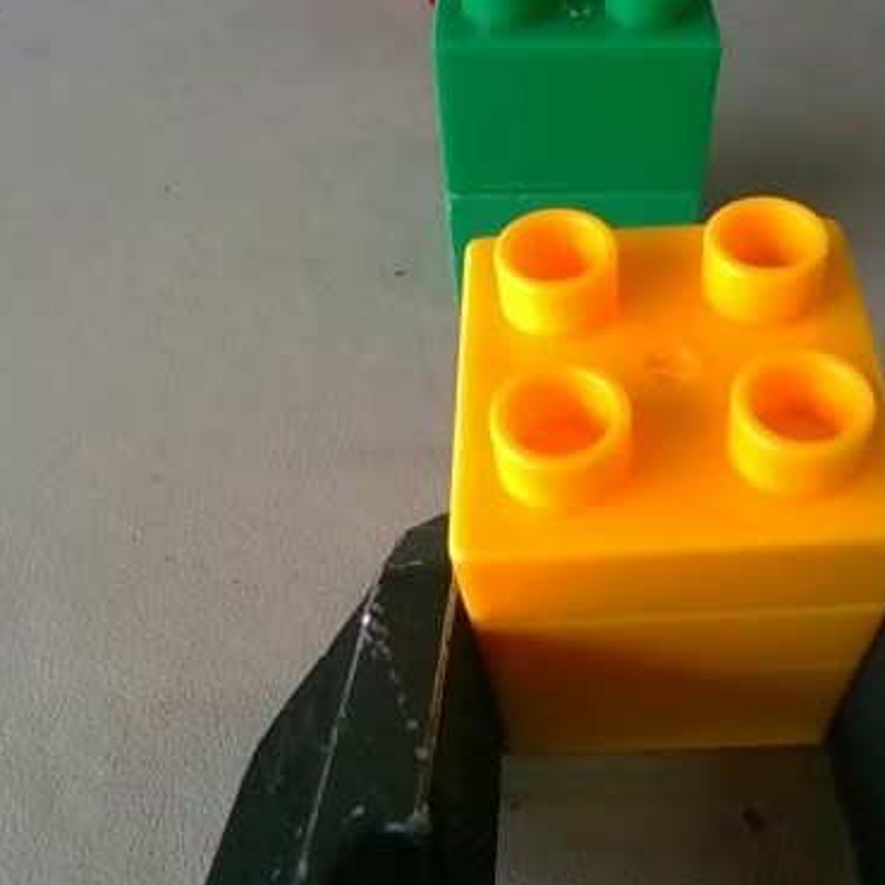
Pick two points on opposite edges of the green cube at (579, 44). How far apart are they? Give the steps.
True span ≈ 3.1 cm
Endpoints: (434, 44), (718, 44)
Span in the image = 718 − 434 = 284 px
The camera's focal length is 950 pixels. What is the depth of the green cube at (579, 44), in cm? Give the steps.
Depth = focal length × true span / span in the image = 950 × 3.1 / 284 = 10.4 cm
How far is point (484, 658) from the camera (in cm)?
8.1
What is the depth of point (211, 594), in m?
0.10
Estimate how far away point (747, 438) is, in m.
0.07
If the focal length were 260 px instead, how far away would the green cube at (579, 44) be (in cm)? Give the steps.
Depth = focal length × true span / span in the image = 260 × 3.1 / 284 = 2.8 cm
